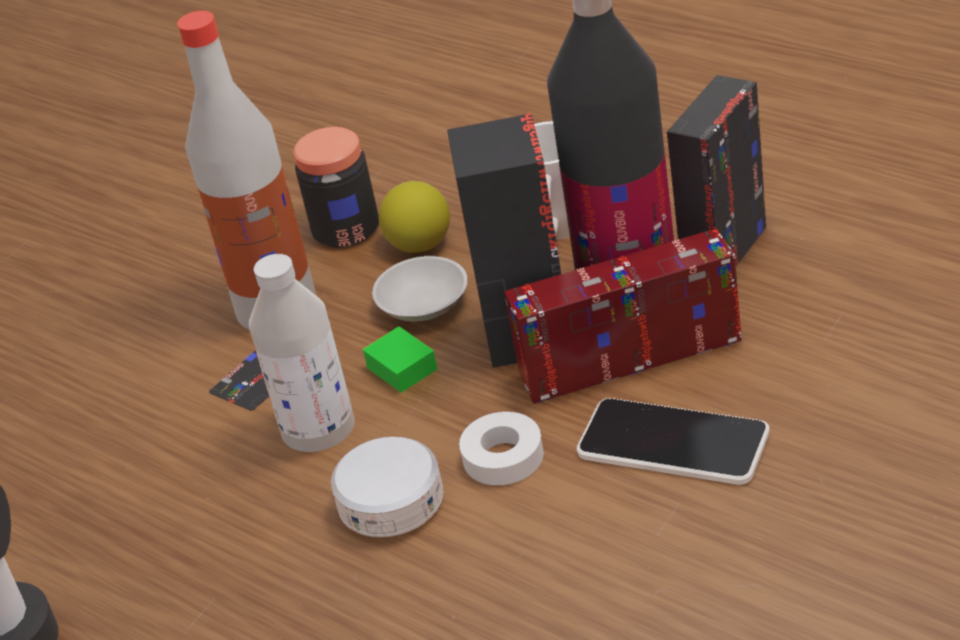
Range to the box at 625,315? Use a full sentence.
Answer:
The distance from the camera to the box at 625,315 comes out to 5 feet.
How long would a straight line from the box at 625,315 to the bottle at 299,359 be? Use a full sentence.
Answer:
The estimated distance from the bottle at 299,359 to the box at 625,315 is 1 foot.
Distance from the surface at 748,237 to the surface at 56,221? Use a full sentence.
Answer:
The estimated distance from the surface at 748,237 to the surface at 56,221 is 2 feet.
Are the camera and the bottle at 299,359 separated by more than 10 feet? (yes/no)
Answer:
No
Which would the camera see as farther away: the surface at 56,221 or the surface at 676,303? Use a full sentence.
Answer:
In terms of distance to the camera, between the surface at 56,221 and the surface at 676,303 the larger belongs to the surface at 56,221.
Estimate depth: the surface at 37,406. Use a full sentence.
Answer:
In this image, the depth of the surface at 37,406 is roughly 5 feet.
